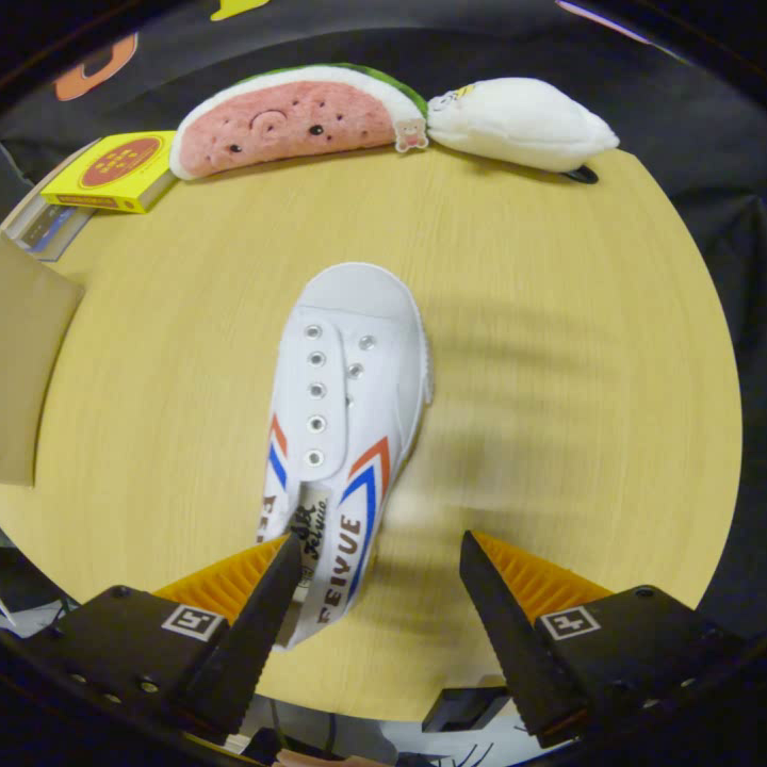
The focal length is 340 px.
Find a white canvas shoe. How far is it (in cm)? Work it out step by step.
Location: (344, 426)
Opposite edges: (268, 450), (402, 466)
Size in the image = √((402 - 268)² + (466 - 450)²) = 135 px
Actual size ≈ 6.7 cm
Distance = focal length × actual size / size in the image = 340 × 6.7 / 135 = 16.9 cm
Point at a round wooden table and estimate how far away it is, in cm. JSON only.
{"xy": [554, 374], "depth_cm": 20.8}
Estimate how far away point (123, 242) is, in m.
0.288
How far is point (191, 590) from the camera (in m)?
0.080
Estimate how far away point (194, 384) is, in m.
0.222
